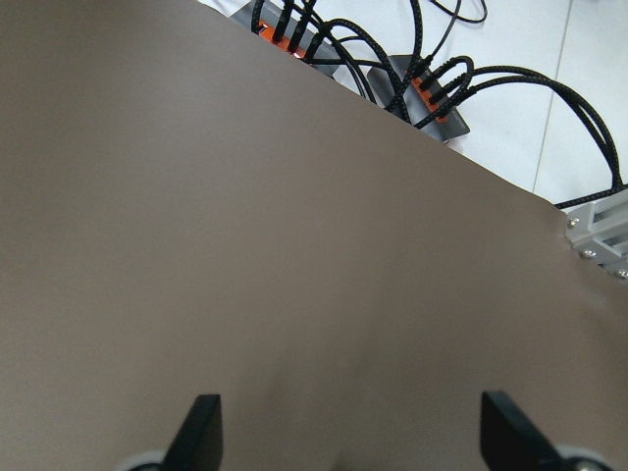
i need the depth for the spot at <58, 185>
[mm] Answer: around 240 mm
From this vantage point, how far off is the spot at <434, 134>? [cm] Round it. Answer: around 41 cm
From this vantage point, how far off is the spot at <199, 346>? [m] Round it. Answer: around 0.24 m
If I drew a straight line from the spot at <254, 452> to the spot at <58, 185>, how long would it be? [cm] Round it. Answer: around 17 cm
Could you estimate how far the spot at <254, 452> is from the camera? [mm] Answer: around 225 mm
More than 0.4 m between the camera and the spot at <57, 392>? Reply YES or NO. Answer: NO
